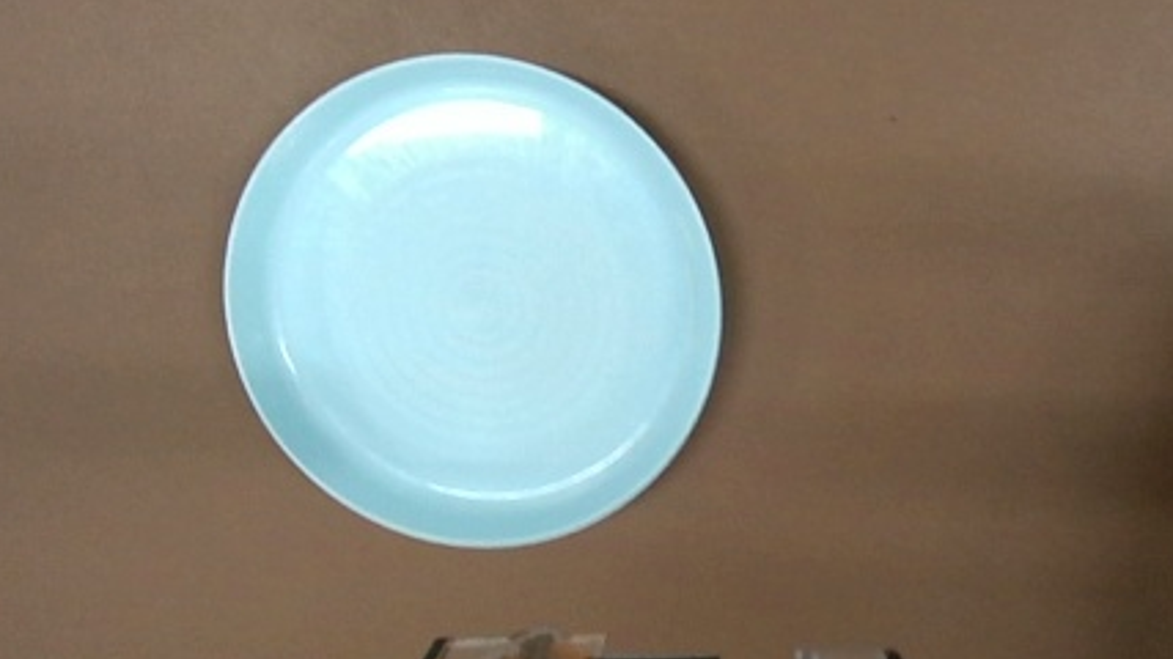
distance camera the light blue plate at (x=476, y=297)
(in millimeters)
410 millimeters
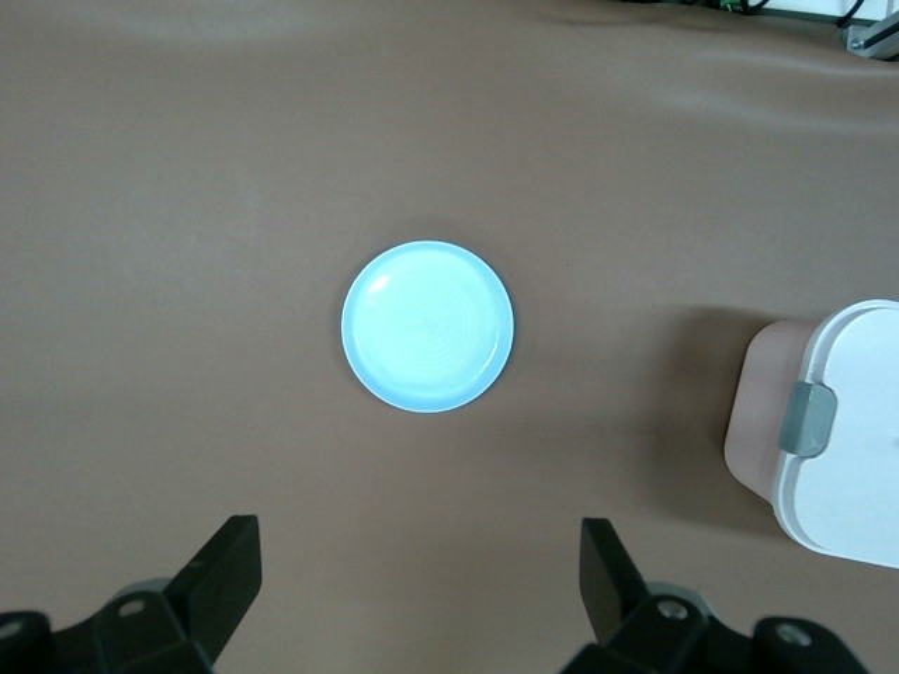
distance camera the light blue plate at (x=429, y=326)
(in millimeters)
603 millimeters
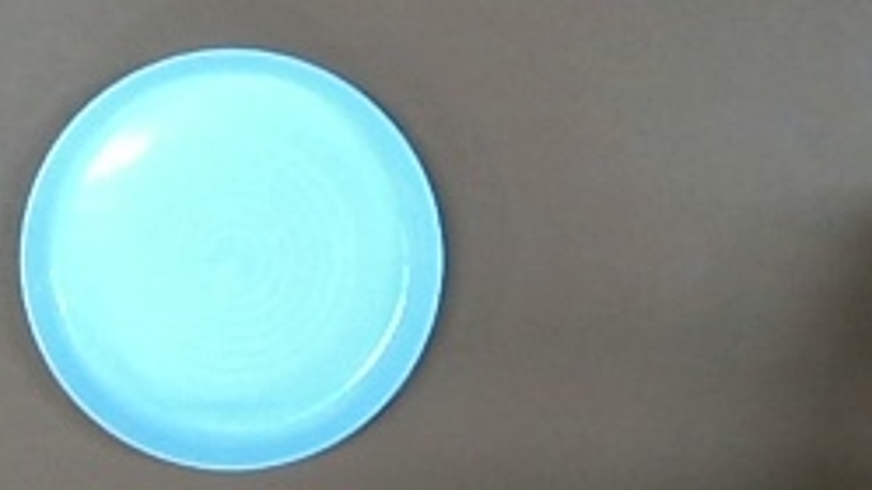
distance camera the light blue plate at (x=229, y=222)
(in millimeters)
611 millimeters
